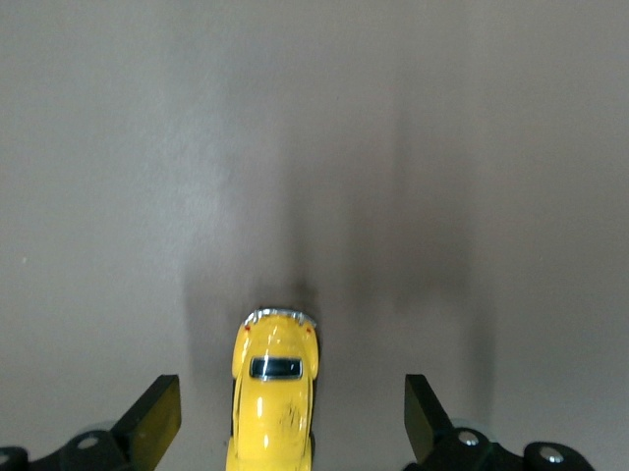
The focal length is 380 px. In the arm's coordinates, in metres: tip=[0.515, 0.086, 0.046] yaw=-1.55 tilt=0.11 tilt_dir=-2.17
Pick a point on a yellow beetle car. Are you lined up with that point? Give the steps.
Yellow beetle car: at (275, 397)
Spot straight below the gripper: (292, 356)
Error right in the picture ≈ -0.008 m
Error up in the picture ≈ -0.016 m
Picture right, in the arm's axes = (cos(yaw), sin(yaw)) = (cos(-1.55), sin(-1.55)) = (0.021, -1.000)
Picture up, in the arm's axes = (-sin(yaw), cos(yaw)) = (1.000, 0.021)
Move = error right × picture right + error up × picture up = -0.008 × (0.021, -1.000) + (-0.016) × (1.000, 0.021) = (-0.016, 0.008) m
Goal = tip + move = (0.515, 0.086) + (-0.016, 0.008) = (0.499, 0.094) m
Length of the move = √((-0.016)² + 0.008²) = 0.018 m
Lined up (within 0.02 m)? 0.018 < 0.02, so yes
